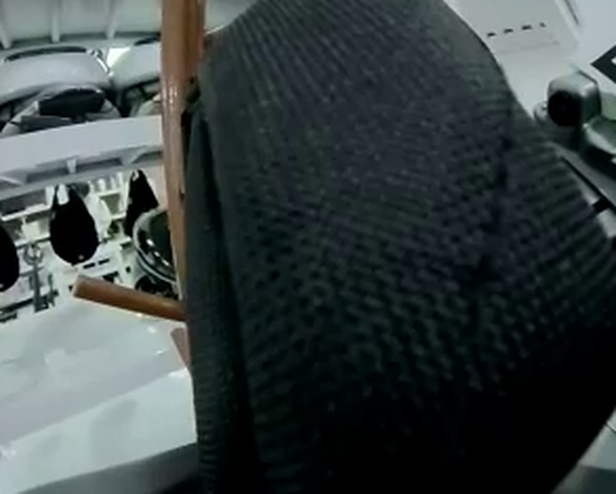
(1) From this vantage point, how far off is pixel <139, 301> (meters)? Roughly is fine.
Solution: 0.23 m
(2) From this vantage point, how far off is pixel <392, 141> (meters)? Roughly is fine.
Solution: 0.08 m
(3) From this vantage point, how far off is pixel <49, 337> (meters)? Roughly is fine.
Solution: 0.69 m
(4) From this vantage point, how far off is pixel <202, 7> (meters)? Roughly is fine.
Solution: 0.21 m
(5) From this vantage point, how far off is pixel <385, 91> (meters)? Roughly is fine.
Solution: 0.08 m
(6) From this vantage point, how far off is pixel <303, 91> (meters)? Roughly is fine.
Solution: 0.09 m
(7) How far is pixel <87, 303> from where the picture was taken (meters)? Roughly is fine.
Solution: 0.89 m
